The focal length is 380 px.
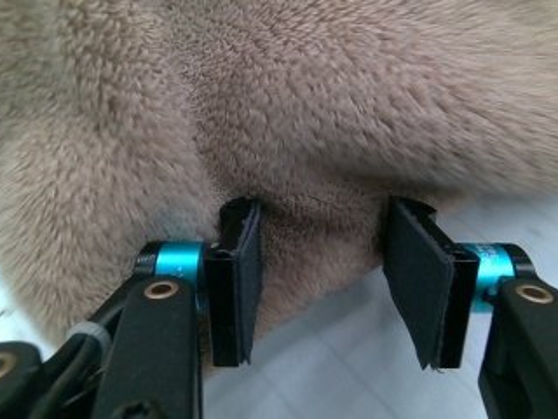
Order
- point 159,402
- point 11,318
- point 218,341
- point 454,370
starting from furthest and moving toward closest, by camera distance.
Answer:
1. point 11,318
2. point 454,370
3. point 218,341
4. point 159,402

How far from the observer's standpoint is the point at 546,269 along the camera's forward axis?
0.112 m

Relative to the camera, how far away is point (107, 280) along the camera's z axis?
91mm

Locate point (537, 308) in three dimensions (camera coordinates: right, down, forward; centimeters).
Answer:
(4.5, 1.7, 6.4)

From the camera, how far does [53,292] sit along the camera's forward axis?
0.091 meters

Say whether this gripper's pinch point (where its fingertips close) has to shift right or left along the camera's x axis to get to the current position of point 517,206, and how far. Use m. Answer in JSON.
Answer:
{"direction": "right", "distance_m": 0.064}

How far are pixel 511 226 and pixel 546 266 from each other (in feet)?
0.050

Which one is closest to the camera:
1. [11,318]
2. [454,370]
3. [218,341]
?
[218,341]

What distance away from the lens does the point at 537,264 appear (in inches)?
4.43

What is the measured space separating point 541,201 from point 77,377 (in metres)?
0.134

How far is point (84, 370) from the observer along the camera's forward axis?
62 mm

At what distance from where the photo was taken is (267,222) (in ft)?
0.321

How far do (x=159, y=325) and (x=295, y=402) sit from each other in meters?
0.059

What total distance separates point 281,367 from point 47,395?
65 millimetres

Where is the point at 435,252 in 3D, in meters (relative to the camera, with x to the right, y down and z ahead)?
(0.031, 0.009, 0.075)

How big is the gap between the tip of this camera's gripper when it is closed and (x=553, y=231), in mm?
74

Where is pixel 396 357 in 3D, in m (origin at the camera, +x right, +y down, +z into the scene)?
(0.033, 0.042, 0.106)

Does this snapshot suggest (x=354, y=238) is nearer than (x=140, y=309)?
No

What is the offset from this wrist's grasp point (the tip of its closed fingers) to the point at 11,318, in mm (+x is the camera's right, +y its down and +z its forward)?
(-100, 28, 11)

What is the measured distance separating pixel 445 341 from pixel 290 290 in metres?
0.038

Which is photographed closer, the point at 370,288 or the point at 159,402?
the point at 159,402

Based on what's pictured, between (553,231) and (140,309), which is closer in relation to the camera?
(140,309)

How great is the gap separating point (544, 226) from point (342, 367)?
7.8cm

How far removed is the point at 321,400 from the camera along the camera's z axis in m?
0.104

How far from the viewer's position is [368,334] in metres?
0.109

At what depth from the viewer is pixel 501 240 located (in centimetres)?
11.1
